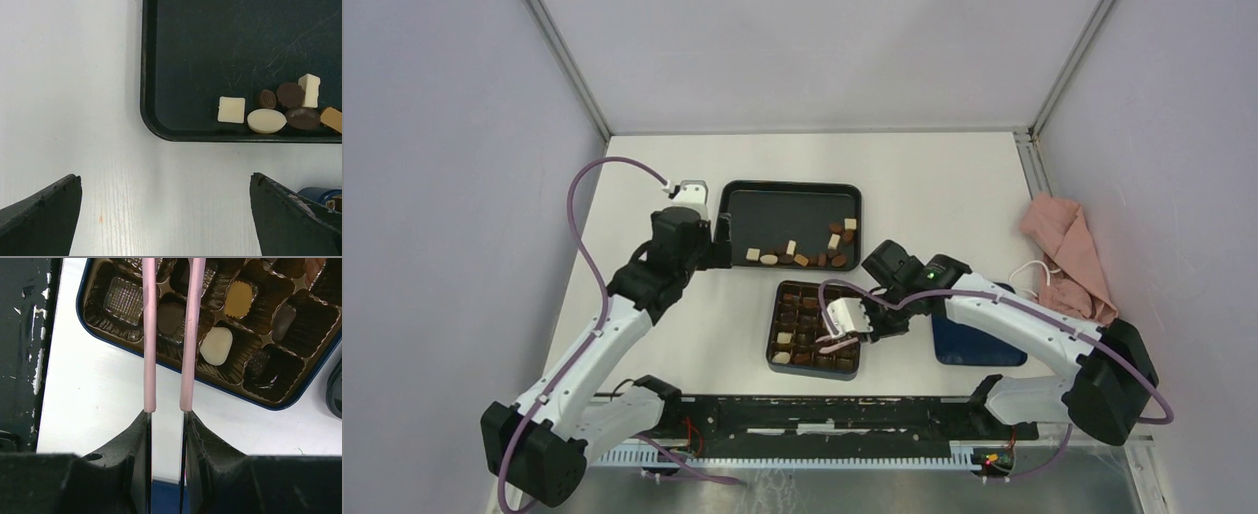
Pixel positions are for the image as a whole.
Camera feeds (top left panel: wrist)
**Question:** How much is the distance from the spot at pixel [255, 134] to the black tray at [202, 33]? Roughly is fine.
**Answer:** 13 centimeters.

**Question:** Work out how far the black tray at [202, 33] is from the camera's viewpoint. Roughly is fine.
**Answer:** 35 centimeters.

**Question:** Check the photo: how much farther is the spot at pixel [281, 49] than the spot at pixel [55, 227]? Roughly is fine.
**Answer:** 23 centimeters.

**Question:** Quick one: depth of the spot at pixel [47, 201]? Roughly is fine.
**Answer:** 10 centimeters.

